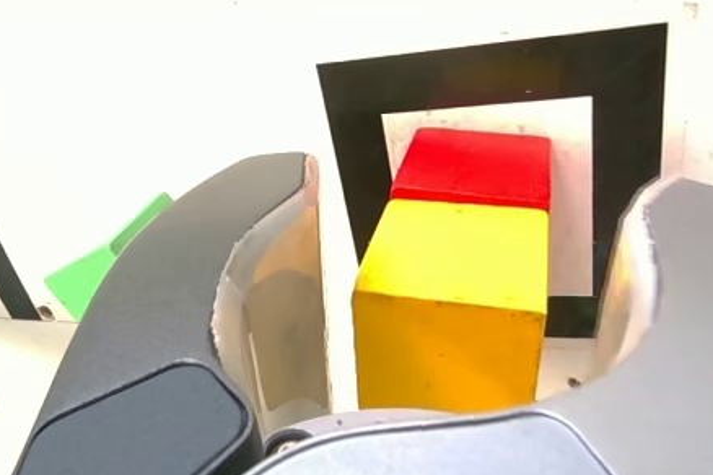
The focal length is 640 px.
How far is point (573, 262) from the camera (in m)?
0.205
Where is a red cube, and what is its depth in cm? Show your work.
Position in the image: (474, 169)
Opposite edges: (403, 162), (551, 173)
Size in the image = √((551 − 403)² + (173 − 162)²) = 148 px
True size ≈ 4.0 cm
Distance = focal length × true size ÷ size in the image = 640 × 4.0 ÷ 148 = 17.3 cm
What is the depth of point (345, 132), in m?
0.207
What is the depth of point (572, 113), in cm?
18.1
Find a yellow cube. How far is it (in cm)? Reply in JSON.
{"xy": [451, 300], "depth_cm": 13.1}
